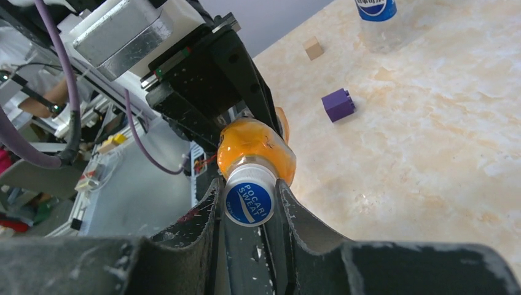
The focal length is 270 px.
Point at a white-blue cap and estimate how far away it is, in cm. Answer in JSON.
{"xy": [248, 193], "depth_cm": 14.1}
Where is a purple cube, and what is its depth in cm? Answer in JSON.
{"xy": [339, 106], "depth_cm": 41.2}
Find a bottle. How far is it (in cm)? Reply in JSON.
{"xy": [380, 24], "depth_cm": 41.7}
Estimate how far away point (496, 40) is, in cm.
36.1
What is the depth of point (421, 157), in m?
0.330
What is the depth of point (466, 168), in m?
0.295
